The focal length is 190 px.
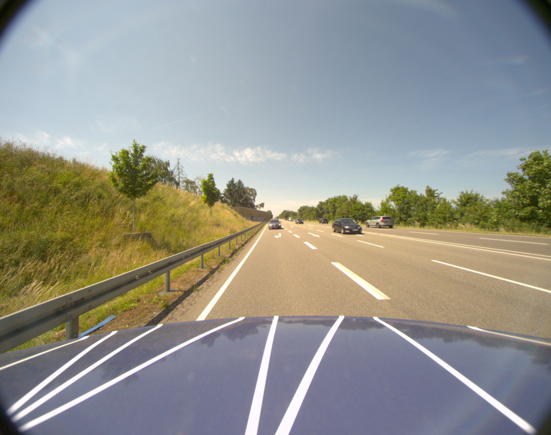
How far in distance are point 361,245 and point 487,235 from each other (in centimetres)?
1168

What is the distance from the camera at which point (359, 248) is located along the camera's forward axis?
33.2ft

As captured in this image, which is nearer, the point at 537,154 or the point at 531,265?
the point at 531,265

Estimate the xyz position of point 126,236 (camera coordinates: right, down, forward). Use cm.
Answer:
(-785, 85, 1011)

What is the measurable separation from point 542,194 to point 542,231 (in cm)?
292

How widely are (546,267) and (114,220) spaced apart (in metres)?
17.2

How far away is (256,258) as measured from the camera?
8169 millimetres

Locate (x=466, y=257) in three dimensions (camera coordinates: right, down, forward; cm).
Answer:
(726, 143, 738)

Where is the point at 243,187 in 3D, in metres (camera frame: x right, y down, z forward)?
(-13.71, -13.33, 79.19)

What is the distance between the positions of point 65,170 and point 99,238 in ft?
17.7

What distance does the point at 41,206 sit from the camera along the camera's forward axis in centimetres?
831

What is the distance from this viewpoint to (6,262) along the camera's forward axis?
19.3 ft

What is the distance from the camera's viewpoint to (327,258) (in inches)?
307

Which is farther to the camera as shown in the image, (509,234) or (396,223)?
(396,223)

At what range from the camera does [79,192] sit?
407 inches

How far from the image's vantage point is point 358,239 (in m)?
13.8

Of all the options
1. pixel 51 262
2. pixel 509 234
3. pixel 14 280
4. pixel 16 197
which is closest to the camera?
pixel 14 280

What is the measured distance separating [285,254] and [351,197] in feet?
155

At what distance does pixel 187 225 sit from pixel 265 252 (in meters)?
8.08

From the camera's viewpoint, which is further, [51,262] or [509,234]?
[509,234]

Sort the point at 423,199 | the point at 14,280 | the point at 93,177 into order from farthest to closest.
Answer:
the point at 423,199 → the point at 93,177 → the point at 14,280

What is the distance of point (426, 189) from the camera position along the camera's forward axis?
3026cm

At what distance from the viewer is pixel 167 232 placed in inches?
497
